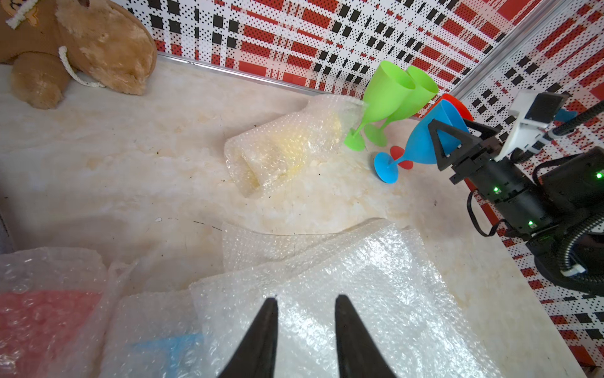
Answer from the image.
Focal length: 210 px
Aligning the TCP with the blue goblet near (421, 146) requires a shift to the right.
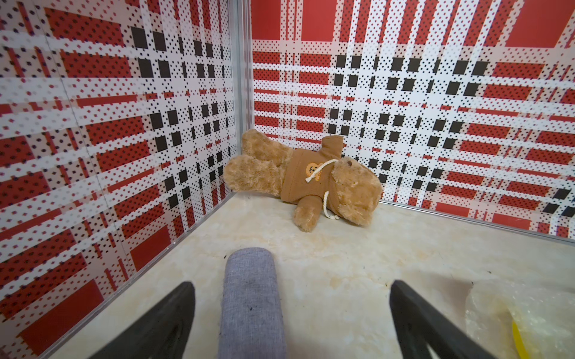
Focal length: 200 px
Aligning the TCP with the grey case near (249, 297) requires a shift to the left.
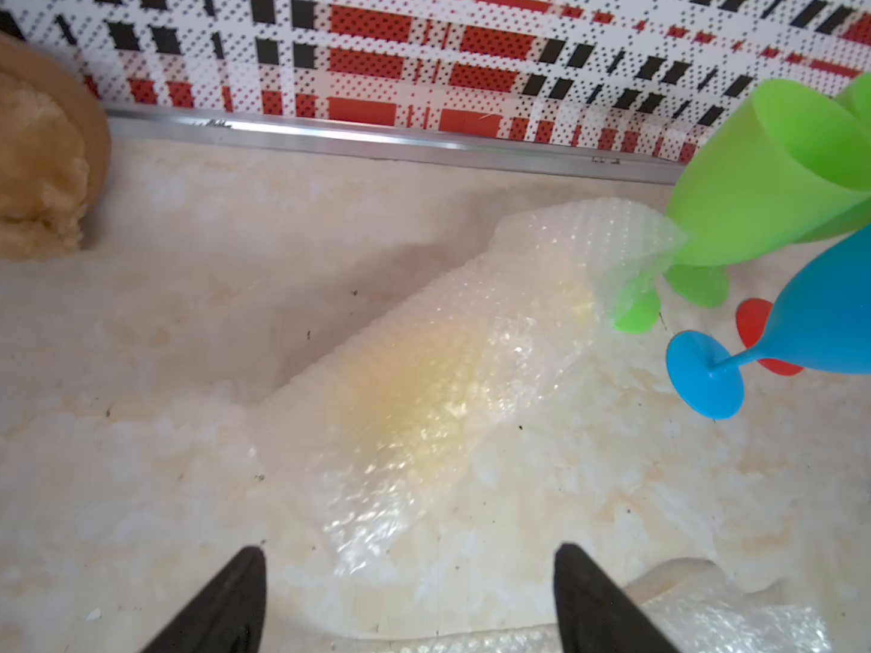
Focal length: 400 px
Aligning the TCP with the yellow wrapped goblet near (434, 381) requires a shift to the right.
